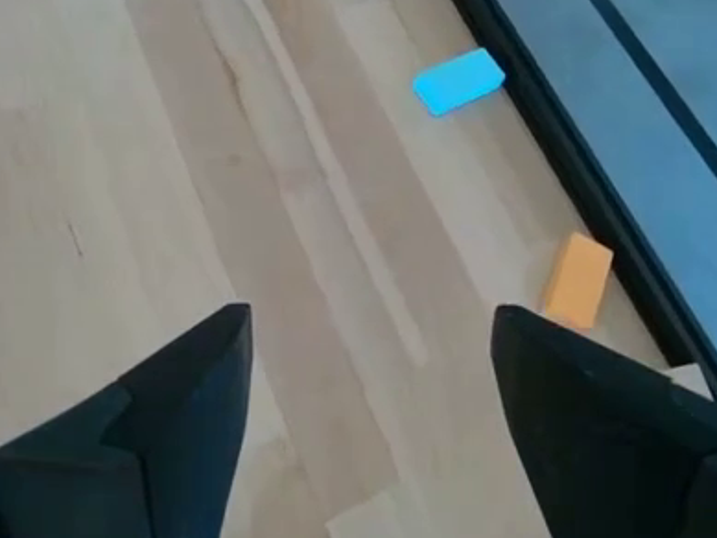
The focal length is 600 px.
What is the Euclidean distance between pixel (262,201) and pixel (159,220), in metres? 0.063 m.
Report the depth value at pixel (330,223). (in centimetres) 37.1 cm.
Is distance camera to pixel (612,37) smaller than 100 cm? No.
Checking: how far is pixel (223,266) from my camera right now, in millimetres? 343 mm.
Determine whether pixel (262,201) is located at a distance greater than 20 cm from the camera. Yes.
